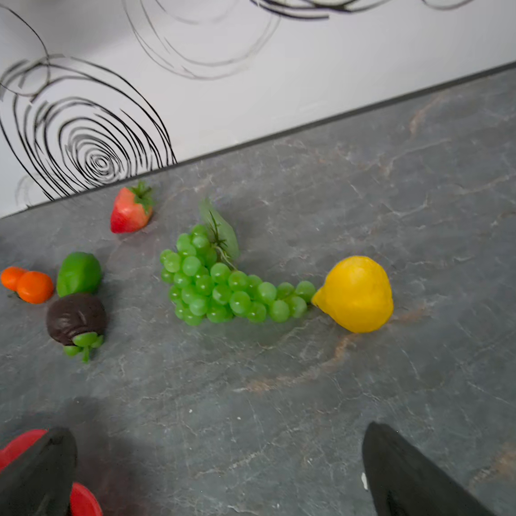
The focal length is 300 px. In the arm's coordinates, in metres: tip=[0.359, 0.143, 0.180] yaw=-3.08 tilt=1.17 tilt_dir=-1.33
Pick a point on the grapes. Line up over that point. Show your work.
Grapes: pixel (217, 288)
Where the gripper would land: (306, 483)
Error right in the picture ≈ -0.046 m
Error up in the picture ≈ 0.136 m
Picture right, in the arm's axes = (cos(yaw), sin(yaw)) = (cos(-3.08), sin(-3.08)) = (-0.998, -0.062)
Picture up, in the arm's axes = (-sin(yaw), cos(yaw)) = (0.062, -0.998)
Move = error right · picture right + error up · picture up = -0.046 · (-0.998, -0.062) + 0.136 · (0.062, -0.998) = (0.054, -0.133) m
Goal = tip + move = (0.359, 0.143) + (0.054, -0.133) = (0.413, 0.010) m
Length of the move = √(0.054² + (-0.133)²) = 0.144 m
Lined up before moving (within 0.02 m)? 0.144 ≥ 0.02, so no
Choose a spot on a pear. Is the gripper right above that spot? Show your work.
Pear: pixel (356, 294)
Where the gripper would land: (306, 483)
Error right in the picture ≈ 0.065 m
Error up in the picture ≈ 0.106 m
Picture right, in the arm's axes = (cos(yaw), sin(yaw)) = (cos(-3.08), sin(-3.08)) = (-0.998, -0.062)
Picture up, in the arm's axes = (-sin(yaw), cos(yaw)) = (0.062, -0.998)
Move = error right · picture right + error up · picture up = 0.065 · (-0.998, -0.062) + 0.106 · (0.062, -0.998) = (-0.058, -0.110) m
Goal = tip + move = (0.359, 0.143) + (-0.058, -0.110) = (0.301, 0.033) m
Length of the move = √((-0.058)² + (-0.110)²) = 0.124 m
Lined up (within 0.02 m)? 0.124 ≥ 0.02, so no
